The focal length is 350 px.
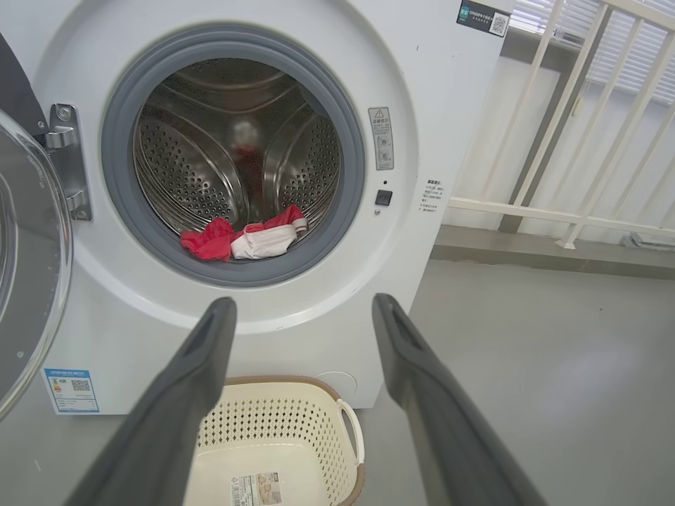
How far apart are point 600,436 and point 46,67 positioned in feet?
3.805

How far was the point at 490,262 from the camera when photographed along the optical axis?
152.1 centimetres

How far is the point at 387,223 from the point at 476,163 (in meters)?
1.162

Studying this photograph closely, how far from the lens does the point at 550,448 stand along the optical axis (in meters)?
0.726

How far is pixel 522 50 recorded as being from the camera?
1.299 m

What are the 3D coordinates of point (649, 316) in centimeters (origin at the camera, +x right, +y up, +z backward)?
(115.3, -23.6, -129.7)

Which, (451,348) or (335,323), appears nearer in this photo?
(335,323)

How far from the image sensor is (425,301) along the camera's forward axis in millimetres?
1136

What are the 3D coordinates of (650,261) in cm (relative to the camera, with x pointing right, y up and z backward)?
(147.8, -3.8, -165.2)

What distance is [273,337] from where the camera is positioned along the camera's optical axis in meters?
0.550

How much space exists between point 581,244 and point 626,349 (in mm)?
781

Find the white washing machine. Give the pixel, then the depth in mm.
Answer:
(441, 127), 441 mm

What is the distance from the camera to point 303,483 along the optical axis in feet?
1.844

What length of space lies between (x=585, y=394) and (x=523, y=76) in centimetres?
116.1

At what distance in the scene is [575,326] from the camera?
1158 mm

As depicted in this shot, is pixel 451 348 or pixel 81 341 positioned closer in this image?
pixel 81 341

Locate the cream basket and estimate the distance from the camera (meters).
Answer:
(280, 435), 0.611 meters

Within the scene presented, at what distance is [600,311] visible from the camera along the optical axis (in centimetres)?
126.3

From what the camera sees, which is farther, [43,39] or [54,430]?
[54,430]
